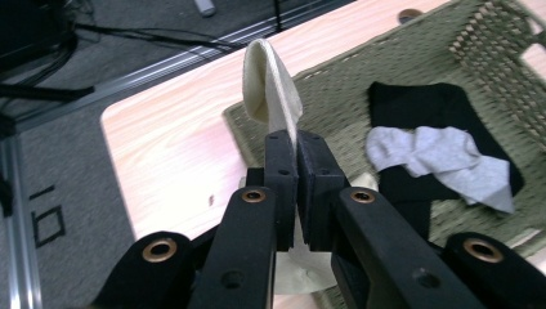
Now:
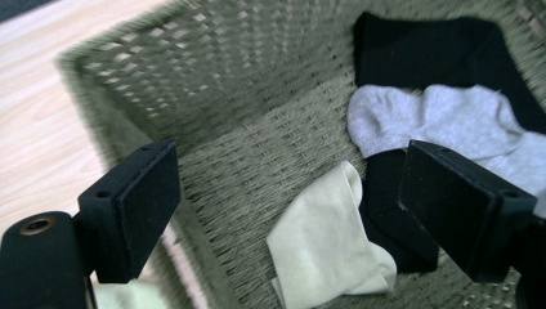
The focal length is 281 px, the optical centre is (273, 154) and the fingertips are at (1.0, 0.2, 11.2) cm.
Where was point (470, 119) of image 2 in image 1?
[445, 147]
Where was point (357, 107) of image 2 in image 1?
[372, 139]
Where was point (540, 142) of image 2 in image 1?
[494, 162]
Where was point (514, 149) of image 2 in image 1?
[474, 166]
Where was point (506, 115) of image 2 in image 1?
[470, 145]
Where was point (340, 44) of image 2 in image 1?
[359, 101]
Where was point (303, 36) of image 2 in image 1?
[337, 97]
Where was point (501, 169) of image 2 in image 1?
[465, 177]
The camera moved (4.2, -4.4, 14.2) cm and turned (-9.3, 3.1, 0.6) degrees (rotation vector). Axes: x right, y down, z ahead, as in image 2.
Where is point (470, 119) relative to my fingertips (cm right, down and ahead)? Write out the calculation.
Same point in image 1: (445, 147)
Lens distortion: small
With the camera's turn undone = (445, 147) rotated by (9.3, -3.1, -0.6) degrees = (427, 100)
Shift in x = 427 - 470 = -43 px
Pixels from centre = 427 - 273 = 154 px
Depth = (focal length * move right - pixels from centre * move ahead) / shift = (281 * 4.2 - 154 * 14.2) / (-43) = (1180.2 - 2186.8) / (-43) = -1006.6 / (-43) = 23.4 cm
Right of the camera ≈ 16.6 cm
Down from the camera ≈ -3.0 cm
From the fingertips = (right, down, depth) - fingertips = (16.6, -3.0, 23.4) - (1.0, 0.2, 11.2) = (15.6, -3.2, 12.2) cm
Between the fingers? no
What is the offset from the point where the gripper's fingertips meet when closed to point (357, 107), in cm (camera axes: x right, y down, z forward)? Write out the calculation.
Same point in image 1: (372, 139)
Lens distortion: small
With the camera's turn undone = (372, 139) rotated by (9.3, -3.1, -0.6) degrees = (357, 92)
Shift in y = 92 - 107 = -15 px
Pixels from centre = 92 - 154 = -62 px
Depth = (focal length * move down - pixels from centre * move ahead) / shift = (281 * (-4.4) - (-62) * 14.2) / (-15) = (-1236.4 - (-880.4)) / (-15) = -356 / (-15) = 23.7 cm
Right of the camera = (x - centre x) * depth / focal length = (357 - 273) * 23.7 / 281 = 7.1 cm
Down from the camera = (y - centre y) * depth / focal length = (107 - 154) * 23.7 / 281 = -4.0 cm
From the fingertips = (right, down, depth) - fingertips = (7.1, -4.0, 23.7) - (1.0, 0.2, 11.2) = (6.1, -4.2, 12.5) cm
Between the fingers? no
